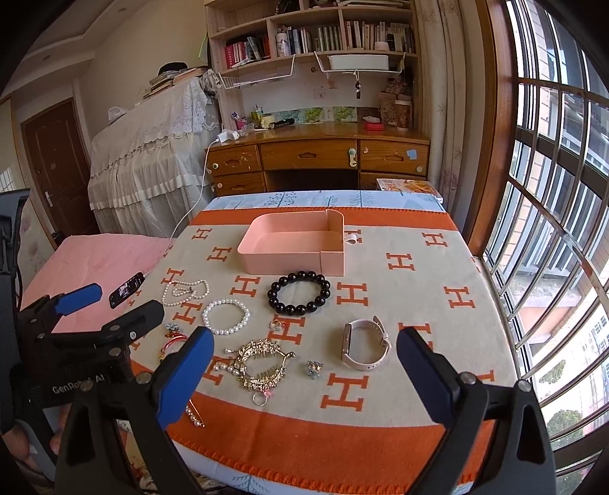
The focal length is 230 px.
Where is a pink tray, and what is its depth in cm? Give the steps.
Position in the image: (280, 243)
Edges: (240, 242), (343, 242)
Size in pixels = 343 - 240 = 103 px
True size ≈ 18.5 cm
Distance = focal length · true size / size in pixels = 230 · 18.5 / 103 = 41.3 cm
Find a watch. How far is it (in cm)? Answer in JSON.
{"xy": [360, 323], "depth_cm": 28.7}
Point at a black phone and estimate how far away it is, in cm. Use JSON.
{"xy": [128, 289], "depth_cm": 60.5}
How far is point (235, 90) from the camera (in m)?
1.204
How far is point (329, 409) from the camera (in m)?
0.217
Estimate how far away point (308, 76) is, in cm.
116.3
